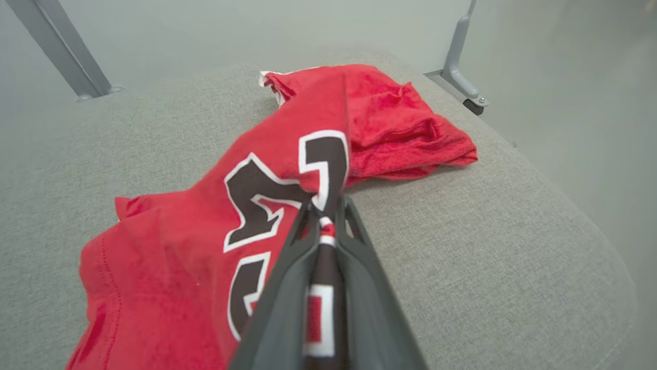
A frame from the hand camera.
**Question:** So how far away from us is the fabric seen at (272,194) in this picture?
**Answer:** about 115 millimetres

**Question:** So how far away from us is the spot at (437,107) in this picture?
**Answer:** about 337 millimetres

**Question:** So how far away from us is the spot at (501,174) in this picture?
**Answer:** about 270 millimetres

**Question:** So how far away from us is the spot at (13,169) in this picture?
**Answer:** about 253 millimetres

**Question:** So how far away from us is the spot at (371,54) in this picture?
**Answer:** about 423 millimetres

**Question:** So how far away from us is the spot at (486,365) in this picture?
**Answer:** about 176 millimetres

